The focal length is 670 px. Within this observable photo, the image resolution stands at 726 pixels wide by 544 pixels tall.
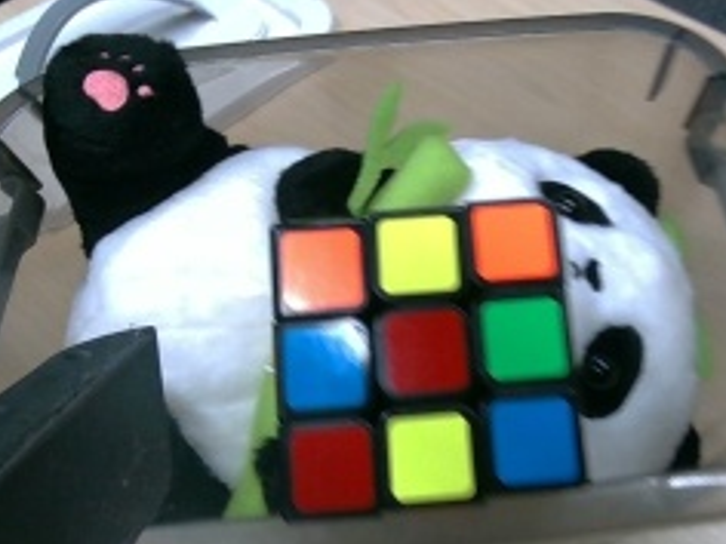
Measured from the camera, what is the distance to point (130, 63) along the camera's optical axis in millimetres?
199

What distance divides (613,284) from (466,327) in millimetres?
65

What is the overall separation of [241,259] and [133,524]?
118 millimetres

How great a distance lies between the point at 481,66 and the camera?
0.231 meters

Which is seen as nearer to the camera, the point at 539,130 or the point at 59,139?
the point at 59,139

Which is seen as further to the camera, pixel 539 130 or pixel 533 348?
pixel 539 130

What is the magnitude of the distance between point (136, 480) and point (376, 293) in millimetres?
71

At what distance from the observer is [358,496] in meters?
0.134

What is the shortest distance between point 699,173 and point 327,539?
0.166 m

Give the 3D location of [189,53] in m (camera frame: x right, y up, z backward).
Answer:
(-0.057, 0.072, -0.232)

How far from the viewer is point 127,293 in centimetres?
19.4

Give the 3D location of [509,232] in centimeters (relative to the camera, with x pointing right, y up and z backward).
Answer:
(3.1, 0.8, -14.1)

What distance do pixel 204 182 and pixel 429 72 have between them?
86 millimetres

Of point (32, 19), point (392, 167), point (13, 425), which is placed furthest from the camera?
point (32, 19)

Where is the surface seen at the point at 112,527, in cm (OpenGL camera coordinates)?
(-2.7, -2.8, -7.4)

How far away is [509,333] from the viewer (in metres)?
0.136

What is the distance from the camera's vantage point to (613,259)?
183 millimetres

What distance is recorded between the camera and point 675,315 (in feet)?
0.616

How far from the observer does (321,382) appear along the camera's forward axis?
138 mm

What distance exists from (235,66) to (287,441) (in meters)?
0.142

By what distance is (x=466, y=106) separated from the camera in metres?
0.244

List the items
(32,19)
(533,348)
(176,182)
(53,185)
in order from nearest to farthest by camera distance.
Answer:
(533,348)
(176,182)
(53,185)
(32,19)

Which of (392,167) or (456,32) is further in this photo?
(456,32)
